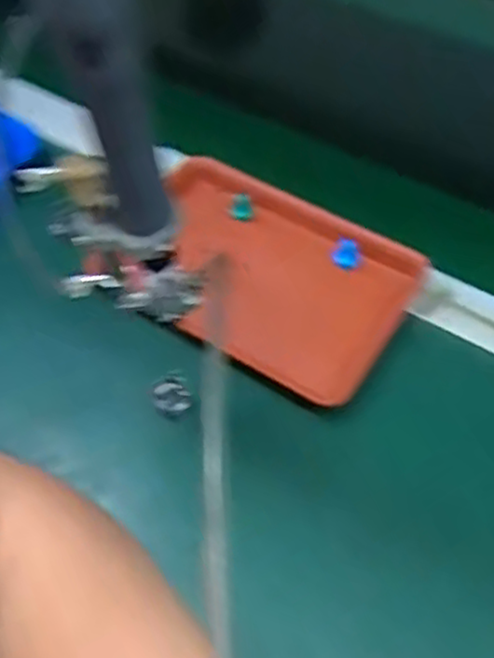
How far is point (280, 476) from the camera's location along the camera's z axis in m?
0.514

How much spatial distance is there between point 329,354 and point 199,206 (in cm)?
18.9

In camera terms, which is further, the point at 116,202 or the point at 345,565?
the point at 345,565

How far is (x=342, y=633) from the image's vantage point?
0.484 m

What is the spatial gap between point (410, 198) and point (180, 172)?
415 mm

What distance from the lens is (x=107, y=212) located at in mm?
400

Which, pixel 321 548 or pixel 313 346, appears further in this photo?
pixel 313 346

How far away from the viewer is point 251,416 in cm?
52.0

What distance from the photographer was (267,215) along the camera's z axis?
64.8 centimetres

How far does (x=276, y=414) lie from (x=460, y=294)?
18.9 centimetres

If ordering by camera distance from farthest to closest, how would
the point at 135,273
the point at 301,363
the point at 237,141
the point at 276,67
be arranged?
1. the point at 276,67
2. the point at 237,141
3. the point at 301,363
4. the point at 135,273

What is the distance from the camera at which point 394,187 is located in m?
0.974

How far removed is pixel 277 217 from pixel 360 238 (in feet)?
0.249

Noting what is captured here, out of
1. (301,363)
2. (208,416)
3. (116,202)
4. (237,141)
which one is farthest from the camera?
(237,141)

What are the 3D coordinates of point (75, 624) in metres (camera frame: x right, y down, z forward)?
(-0.071, 0.121, 0.314)

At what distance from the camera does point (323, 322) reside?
23.84 inches

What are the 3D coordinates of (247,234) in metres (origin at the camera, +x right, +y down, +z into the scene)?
(0.001, -0.083, 0.649)

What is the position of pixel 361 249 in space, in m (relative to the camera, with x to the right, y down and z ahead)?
(0.095, -0.066, 0.615)

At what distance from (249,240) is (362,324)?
12.5 cm

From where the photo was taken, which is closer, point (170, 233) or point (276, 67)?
point (170, 233)

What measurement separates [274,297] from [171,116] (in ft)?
1.577

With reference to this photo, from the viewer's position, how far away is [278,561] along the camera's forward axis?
0.496 meters

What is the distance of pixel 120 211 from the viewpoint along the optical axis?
1.321ft
